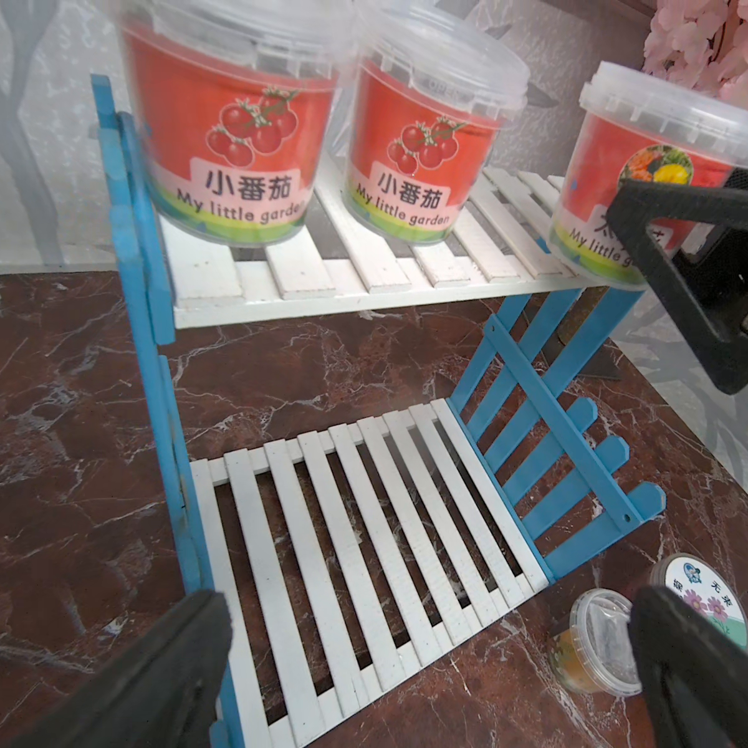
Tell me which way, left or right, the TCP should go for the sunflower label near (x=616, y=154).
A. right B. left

A

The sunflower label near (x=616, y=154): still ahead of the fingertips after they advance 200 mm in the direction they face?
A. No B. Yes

A

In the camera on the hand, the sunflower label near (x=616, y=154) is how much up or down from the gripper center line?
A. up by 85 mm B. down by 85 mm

A

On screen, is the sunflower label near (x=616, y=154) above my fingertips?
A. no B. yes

B

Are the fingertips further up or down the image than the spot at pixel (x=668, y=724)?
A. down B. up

B

